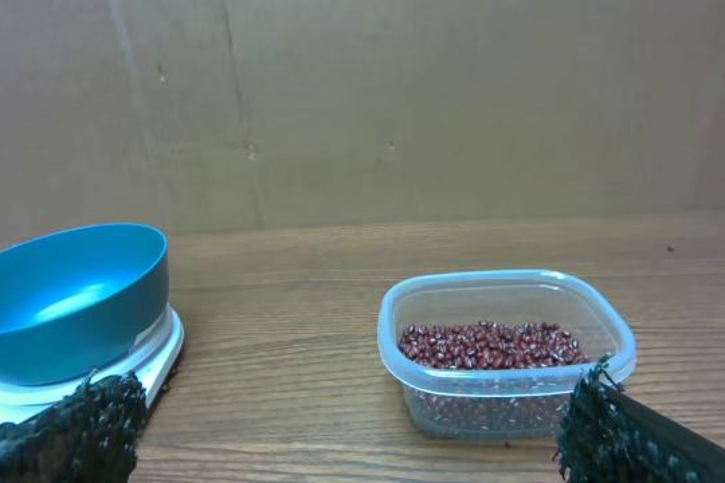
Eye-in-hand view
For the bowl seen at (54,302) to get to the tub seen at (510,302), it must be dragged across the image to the right.
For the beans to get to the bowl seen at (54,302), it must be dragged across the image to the left.
